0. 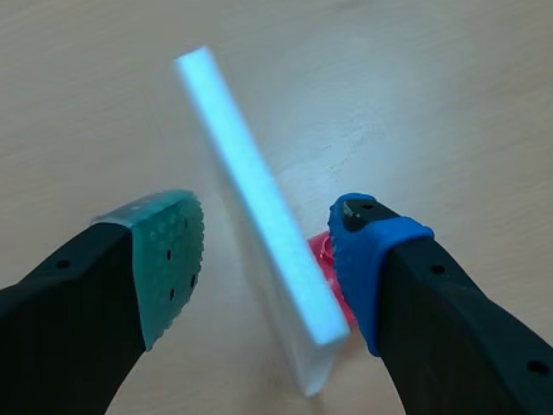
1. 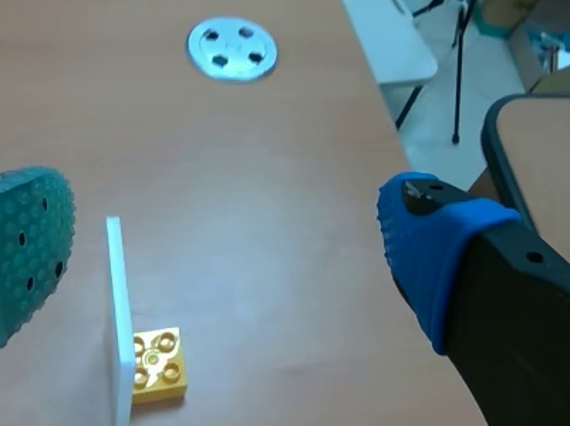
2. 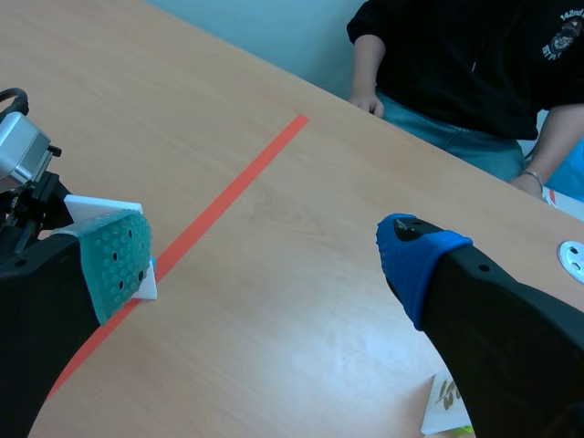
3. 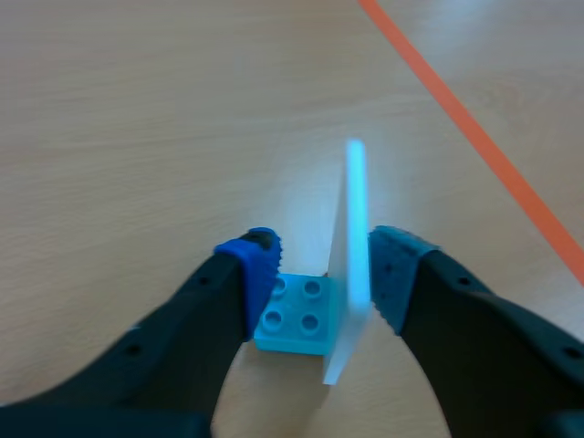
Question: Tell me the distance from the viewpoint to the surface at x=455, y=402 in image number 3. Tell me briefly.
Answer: 0.100m or so.

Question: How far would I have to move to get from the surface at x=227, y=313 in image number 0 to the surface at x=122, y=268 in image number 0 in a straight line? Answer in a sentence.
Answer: I get 0.103m.

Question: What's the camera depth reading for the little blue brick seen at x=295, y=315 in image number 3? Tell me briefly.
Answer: About 0.167m from the camera.

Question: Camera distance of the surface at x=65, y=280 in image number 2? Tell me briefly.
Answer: Roughly 0.086m from the viewpoint.

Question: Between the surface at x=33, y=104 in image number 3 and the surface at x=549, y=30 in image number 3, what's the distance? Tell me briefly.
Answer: Close to 0.462m.

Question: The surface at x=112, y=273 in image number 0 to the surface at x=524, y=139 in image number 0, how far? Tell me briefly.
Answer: Straight line: 0.173m.

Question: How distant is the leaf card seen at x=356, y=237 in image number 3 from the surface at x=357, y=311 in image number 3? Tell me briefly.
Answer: Roughly 0.023m in a straight line.

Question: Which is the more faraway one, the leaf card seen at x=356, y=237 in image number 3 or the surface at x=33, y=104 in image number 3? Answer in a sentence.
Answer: It would be the surface at x=33, y=104 in image number 3.

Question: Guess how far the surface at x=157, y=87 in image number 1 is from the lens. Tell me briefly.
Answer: Maybe 0.409m.

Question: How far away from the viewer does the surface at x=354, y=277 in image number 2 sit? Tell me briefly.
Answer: 0.416m.

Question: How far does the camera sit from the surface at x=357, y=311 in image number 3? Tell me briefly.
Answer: Roughly 0.102m from the viewpoint.

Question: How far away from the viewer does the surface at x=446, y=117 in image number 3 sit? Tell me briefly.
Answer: 0.268m, roughly.

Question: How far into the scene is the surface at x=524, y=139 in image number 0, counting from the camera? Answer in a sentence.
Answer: Its depth is about 0.193m.

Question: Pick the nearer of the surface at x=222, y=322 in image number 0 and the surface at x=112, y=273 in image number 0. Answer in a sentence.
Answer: The surface at x=112, y=273 in image number 0 is in front.

